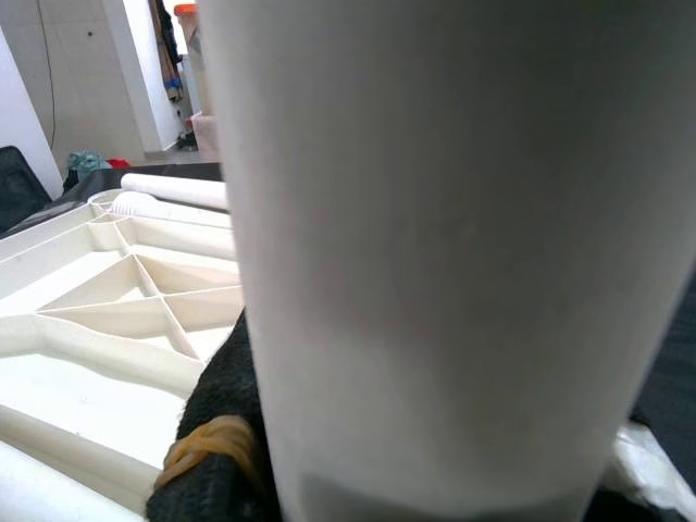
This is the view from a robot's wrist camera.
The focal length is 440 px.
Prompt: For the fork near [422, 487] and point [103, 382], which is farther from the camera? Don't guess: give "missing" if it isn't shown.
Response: missing

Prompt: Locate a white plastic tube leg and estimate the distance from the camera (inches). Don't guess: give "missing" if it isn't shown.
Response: [457, 250], 2.2 in

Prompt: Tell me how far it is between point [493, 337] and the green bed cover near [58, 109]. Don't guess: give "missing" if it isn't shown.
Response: missing

